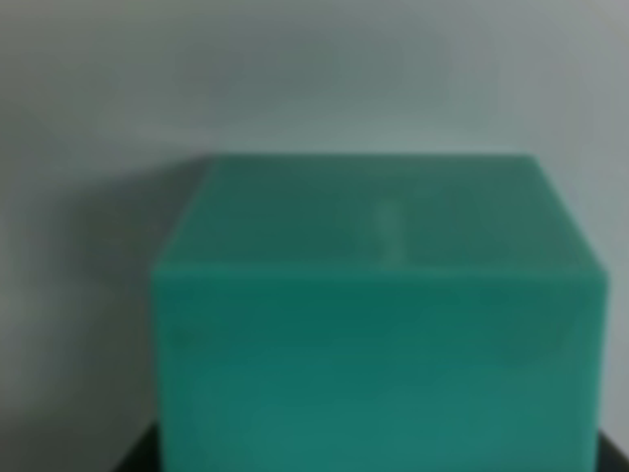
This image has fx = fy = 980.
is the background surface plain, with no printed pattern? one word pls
Yes
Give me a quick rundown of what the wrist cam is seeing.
A teal-green block fills the lower middle of the view, with its top and one side face visible. It's against a plain, blurry grey surface with a soft shadow to the left. Small dark shapes, probably gripper fingertips, show at the bottom on both sides of the block.
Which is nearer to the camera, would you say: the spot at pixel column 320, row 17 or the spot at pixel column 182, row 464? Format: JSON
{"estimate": "spot at pixel column 182, row 464"}
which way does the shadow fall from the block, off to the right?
No, to the left.
